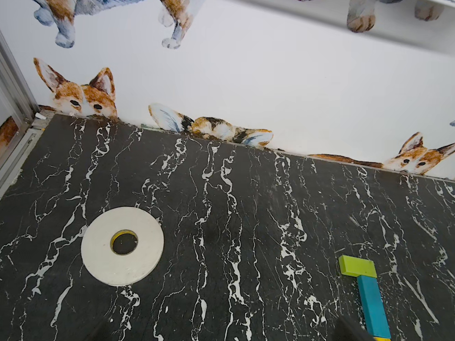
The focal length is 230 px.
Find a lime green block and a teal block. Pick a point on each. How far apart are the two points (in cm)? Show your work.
Lime green block: pixel (355, 266), depth ≈ 40.9 cm
Teal block: pixel (369, 288), depth ≈ 39.1 cm
Difference across the image ≈ 3.2 cm
Depth difference = 40.9 − 39.1 = 1.8 cm
Total distance = √(difference across the image² + depth difference²) = √(3.2² + 1.8²) = 3.7 cm
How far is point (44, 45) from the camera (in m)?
0.417
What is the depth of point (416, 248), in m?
0.474
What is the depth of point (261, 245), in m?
0.416
